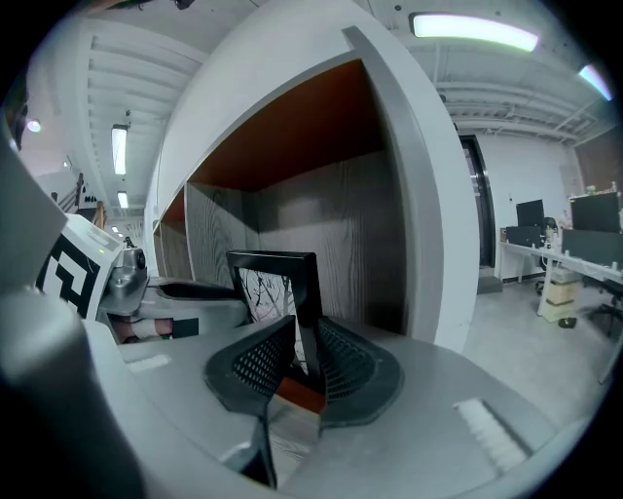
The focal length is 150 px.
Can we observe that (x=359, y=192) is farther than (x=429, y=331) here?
Yes

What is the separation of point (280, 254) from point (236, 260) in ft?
0.194

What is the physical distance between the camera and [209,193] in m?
0.200

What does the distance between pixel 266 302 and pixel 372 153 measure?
21.3 cm

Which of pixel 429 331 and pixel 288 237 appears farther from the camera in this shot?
pixel 288 237

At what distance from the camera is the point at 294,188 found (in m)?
0.229

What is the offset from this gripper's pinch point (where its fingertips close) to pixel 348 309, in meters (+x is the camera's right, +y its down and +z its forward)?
(0.064, 0.042, 0.100)

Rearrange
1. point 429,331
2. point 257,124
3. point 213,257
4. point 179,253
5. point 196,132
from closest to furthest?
point 429,331
point 257,124
point 213,257
point 179,253
point 196,132

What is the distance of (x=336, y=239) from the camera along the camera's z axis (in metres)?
0.205

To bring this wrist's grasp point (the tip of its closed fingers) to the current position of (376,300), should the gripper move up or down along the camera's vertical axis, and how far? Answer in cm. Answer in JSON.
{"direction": "down", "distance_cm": 2.2}

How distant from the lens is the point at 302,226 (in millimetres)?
230

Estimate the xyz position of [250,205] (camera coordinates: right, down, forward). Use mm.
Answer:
(-116, -81, 272)

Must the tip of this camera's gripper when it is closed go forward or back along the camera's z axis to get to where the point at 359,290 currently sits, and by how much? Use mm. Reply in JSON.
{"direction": "forward", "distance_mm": 89}

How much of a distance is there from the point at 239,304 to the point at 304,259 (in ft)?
0.288

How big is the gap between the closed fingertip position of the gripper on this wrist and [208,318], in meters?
0.082

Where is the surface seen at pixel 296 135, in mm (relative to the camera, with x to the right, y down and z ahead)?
(-13, -110, 126)

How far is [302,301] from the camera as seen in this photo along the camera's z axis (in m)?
0.106

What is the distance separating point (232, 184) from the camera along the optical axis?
0.217 meters

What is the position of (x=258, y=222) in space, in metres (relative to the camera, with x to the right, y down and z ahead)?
(-0.102, -0.046, 0.280)

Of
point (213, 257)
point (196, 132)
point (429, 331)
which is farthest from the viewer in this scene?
point (196, 132)

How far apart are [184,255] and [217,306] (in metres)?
0.411

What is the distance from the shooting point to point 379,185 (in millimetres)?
167

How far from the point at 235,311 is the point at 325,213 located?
0.546 ft

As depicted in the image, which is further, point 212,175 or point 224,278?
point 224,278

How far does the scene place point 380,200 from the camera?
0.553 feet

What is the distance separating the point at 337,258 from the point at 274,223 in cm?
12.8

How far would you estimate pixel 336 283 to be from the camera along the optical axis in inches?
8.37
